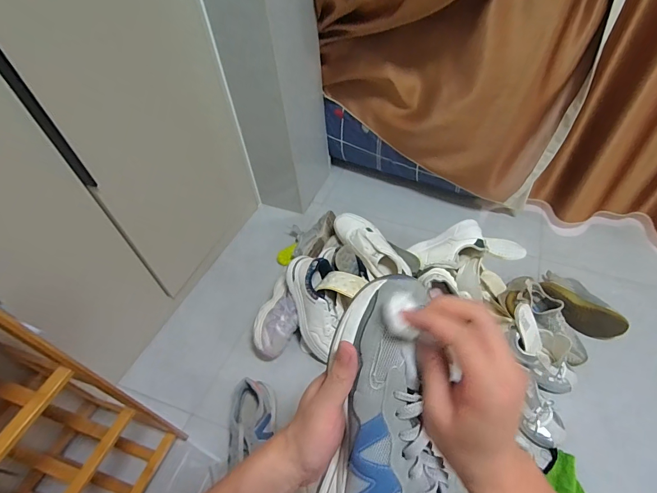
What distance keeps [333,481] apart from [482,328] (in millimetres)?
203

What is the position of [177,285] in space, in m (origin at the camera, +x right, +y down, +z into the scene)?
(-0.447, 0.118, 1.172)

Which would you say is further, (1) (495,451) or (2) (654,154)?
(2) (654,154)

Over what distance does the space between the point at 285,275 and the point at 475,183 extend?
710mm

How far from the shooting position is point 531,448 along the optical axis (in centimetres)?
83.3

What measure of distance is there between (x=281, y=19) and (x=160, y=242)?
683 mm

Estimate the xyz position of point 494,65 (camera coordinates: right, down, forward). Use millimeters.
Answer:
(419, -456, 883)

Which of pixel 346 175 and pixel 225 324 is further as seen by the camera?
pixel 346 175

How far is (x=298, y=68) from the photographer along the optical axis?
1128 mm

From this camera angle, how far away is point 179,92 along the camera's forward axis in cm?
91.3

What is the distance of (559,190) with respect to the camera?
1231 mm

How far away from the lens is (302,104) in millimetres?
1223

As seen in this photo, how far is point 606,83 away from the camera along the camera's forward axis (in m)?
0.950

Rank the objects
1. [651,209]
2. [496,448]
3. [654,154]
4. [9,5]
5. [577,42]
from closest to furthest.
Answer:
[496,448] < [9,5] < [577,42] < [654,154] < [651,209]

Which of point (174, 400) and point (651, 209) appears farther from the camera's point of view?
point (651, 209)

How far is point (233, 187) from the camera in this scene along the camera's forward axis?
125.0cm

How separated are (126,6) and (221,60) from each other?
452mm

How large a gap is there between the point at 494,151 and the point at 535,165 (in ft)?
0.514

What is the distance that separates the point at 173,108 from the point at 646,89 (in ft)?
3.938

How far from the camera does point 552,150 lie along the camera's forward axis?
1055 mm

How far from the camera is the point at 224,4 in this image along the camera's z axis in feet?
3.163

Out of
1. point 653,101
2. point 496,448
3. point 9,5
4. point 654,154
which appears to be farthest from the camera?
point 654,154

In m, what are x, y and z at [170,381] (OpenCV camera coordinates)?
(-0.428, 0.372, 1.075)
